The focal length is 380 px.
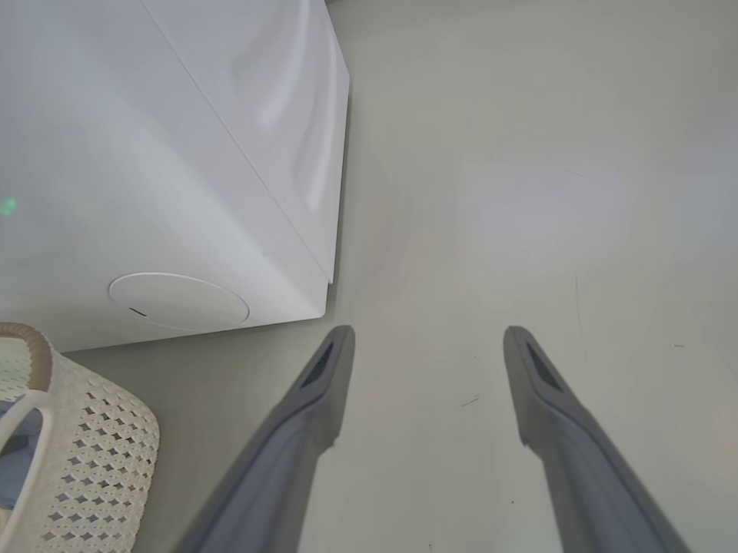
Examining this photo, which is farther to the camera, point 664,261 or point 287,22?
point 287,22

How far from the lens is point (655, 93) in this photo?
40.4 centimetres

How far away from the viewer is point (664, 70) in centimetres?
41.9

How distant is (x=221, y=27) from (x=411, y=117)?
304mm

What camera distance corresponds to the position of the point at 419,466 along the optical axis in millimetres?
288

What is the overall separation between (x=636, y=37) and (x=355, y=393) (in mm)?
590

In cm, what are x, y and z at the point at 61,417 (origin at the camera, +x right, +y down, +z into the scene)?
(-21.1, 9.7, 27.7)

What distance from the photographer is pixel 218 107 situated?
0.244m

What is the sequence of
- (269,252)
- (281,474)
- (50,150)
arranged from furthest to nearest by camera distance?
1. (269,252)
2. (50,150)
3. (281,474)

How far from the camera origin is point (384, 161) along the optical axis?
0.482m

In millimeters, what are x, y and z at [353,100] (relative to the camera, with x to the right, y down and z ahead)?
(-23, -265, 572)

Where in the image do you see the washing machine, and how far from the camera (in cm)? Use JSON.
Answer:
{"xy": [118, 154], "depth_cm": 20.3}

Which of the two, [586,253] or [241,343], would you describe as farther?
[241,343]

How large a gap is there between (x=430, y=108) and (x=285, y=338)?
357mm

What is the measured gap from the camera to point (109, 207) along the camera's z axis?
0.779ft

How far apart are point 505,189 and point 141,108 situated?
334 mm

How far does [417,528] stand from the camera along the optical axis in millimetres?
268

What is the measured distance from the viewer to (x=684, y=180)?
335 mm
